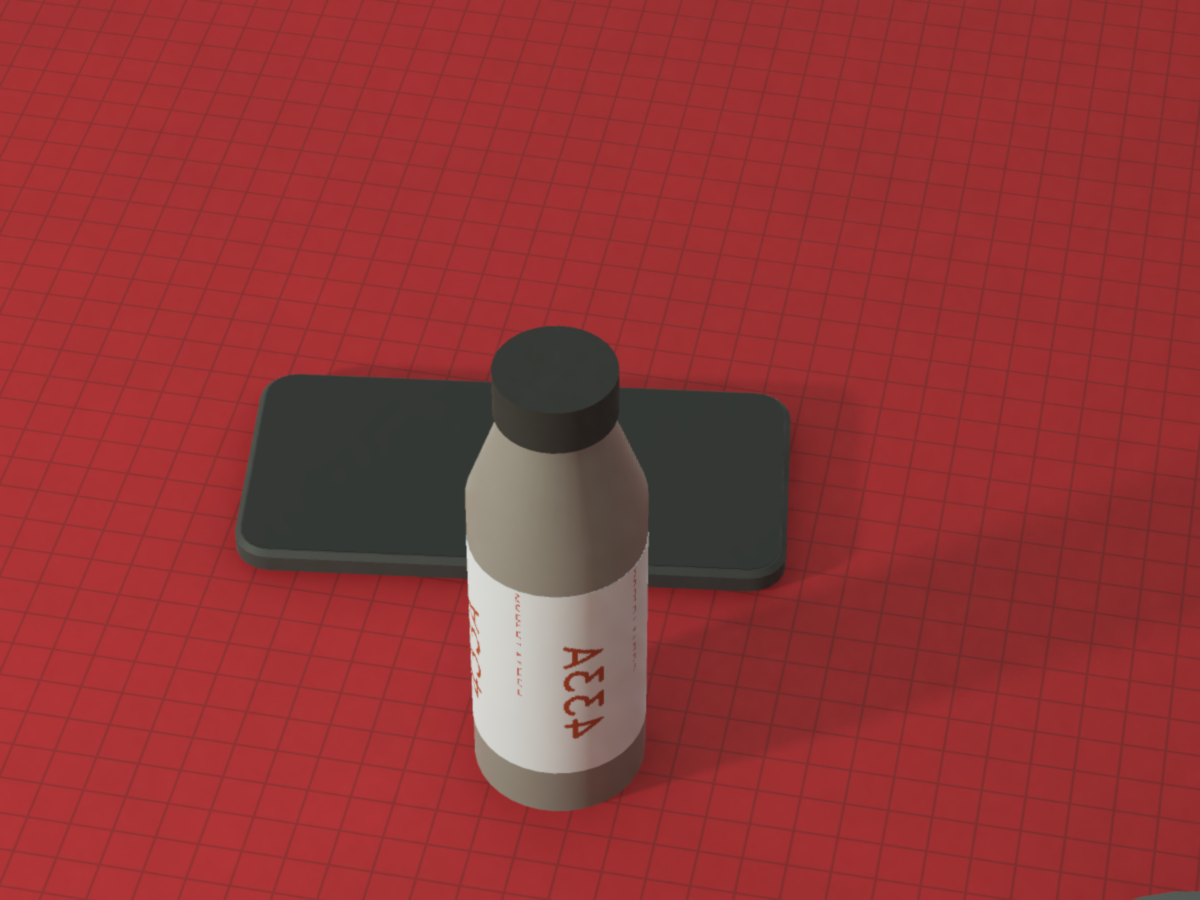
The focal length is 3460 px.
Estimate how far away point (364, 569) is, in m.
0.940
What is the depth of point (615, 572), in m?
0.829
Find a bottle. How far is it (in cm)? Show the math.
Pixel: (557, 577)
Edges: (468, 568), (647, 568)
Size in pixels = 647 - 468 = 179 px
Physical size ≈ 4.3 cm
Distance = focal length × physical size / size in pixels = 3460 × 4.3 / 179 = 83.1 cm
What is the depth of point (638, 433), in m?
0.971
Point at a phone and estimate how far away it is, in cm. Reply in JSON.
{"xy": [421, 445], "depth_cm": 96.7}
